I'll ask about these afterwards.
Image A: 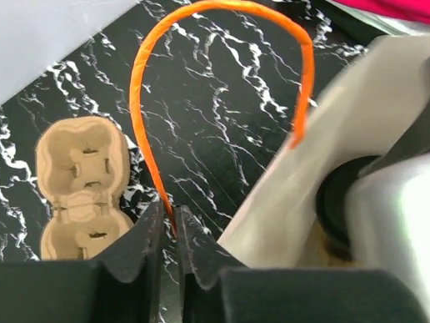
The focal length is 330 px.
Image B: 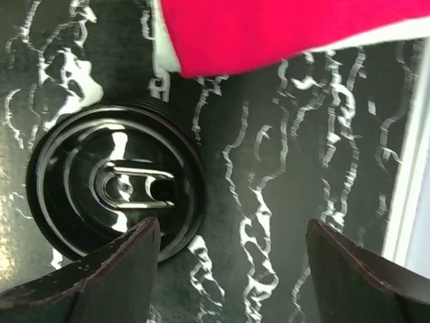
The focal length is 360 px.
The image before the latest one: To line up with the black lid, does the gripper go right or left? right
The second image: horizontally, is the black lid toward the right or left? left
